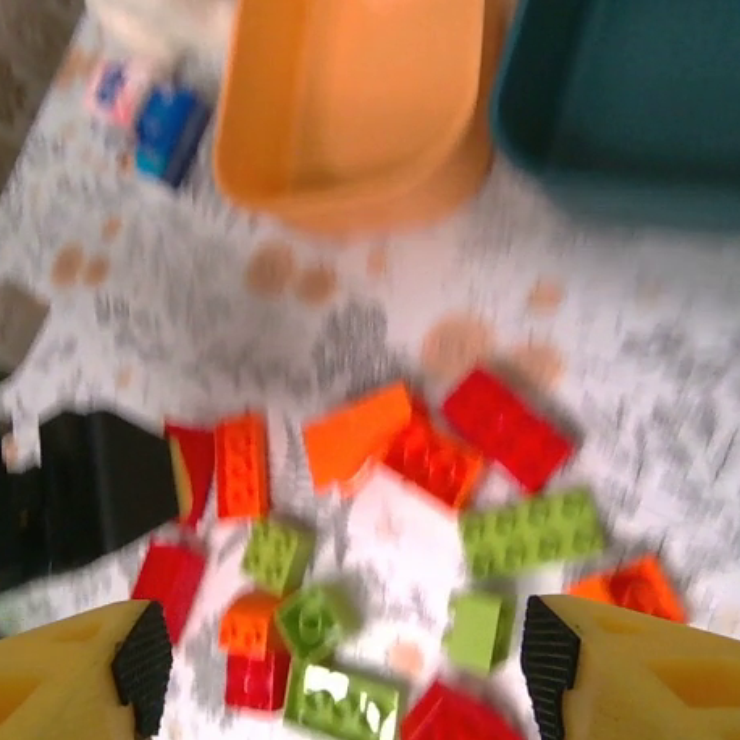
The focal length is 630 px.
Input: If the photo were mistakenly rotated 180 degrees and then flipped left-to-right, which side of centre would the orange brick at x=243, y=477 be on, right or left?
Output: Left.
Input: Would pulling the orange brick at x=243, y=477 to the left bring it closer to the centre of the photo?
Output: No.
